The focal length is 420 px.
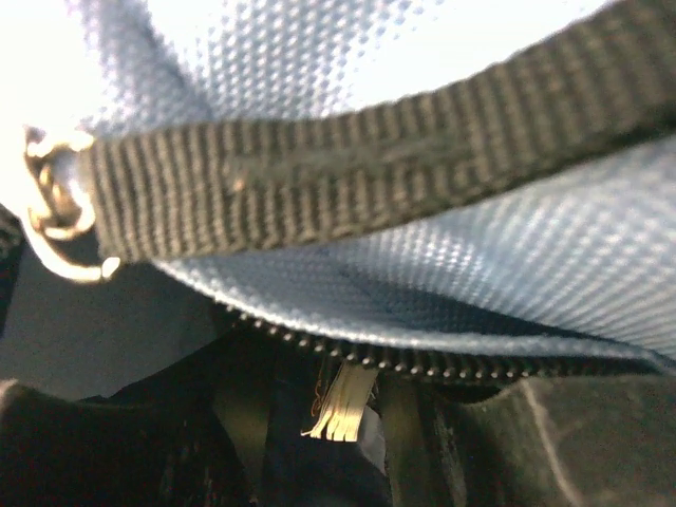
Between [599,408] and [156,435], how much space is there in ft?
0.173

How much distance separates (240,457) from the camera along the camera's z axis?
0.322ft

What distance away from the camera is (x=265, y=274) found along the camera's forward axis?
0.065 metres

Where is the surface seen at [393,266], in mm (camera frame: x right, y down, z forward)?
(8, 2, 68)

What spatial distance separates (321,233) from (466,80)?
0.027 m

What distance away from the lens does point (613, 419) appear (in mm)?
31

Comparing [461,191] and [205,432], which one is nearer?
[461,191]

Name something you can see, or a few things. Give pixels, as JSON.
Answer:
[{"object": "black strap", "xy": [349, 158]}]

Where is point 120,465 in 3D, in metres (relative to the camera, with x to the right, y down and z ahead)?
(-0.029, 0.027, 0.053)

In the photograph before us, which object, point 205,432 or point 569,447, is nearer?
point 569,447

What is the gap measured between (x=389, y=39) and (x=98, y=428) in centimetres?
5.7

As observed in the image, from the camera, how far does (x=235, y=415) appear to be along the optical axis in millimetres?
94

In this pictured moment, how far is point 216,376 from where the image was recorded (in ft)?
0.279

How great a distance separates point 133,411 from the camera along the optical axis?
0.167 ft

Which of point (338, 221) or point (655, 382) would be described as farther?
point (338, 221)

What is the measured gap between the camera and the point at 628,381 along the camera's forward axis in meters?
0.033

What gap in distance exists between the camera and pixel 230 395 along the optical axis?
0.092 m
